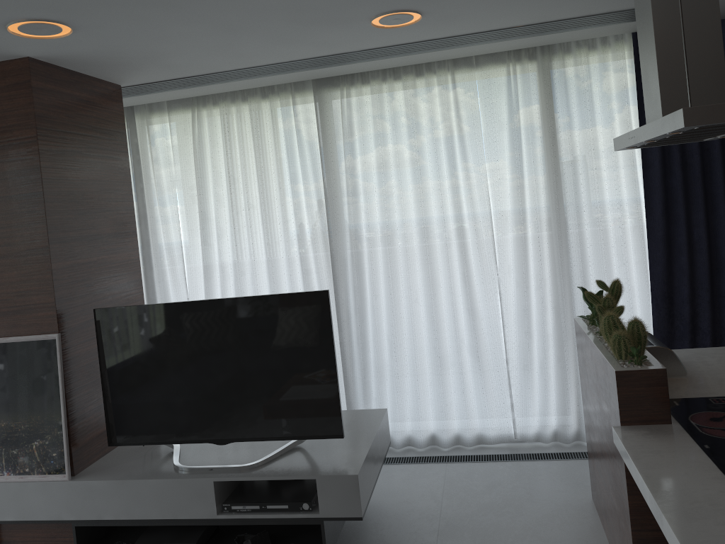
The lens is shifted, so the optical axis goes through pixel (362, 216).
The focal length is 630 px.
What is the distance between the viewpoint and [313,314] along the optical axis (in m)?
2.95

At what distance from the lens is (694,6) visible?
2472 millimetres

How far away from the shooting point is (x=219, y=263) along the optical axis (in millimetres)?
4463

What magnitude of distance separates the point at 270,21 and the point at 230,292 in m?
2.24

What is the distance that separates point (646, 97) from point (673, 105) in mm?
214

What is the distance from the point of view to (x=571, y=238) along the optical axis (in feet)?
13.2

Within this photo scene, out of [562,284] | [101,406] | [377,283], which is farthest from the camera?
[377,283]

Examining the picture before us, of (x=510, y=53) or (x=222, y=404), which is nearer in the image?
(x=222, y=404)

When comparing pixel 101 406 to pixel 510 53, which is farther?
pixel 510 53

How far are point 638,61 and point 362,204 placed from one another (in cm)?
196

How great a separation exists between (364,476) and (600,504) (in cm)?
118

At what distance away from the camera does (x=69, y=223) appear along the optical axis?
319 cm

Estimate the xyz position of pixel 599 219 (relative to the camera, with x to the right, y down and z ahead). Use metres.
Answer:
(1.48, 0.02, 3.92)

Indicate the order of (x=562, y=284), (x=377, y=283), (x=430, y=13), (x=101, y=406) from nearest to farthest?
1. (x=430, y=13)
2. (x=101, y=406)
3. (x=562, y=284)
4. (x=377, y=283)

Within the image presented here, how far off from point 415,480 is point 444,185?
184 cm

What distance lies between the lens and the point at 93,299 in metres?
3.33

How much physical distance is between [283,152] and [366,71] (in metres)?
0.80

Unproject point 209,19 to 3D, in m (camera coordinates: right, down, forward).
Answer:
(-0.67, -0.87, 2.76)

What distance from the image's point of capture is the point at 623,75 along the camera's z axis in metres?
3.87

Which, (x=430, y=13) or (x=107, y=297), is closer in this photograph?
(x=430, y=13)

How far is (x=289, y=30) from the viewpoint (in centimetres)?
304

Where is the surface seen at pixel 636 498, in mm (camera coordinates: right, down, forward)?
(1004, 1034, 2294)

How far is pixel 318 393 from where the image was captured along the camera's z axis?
2.96 m
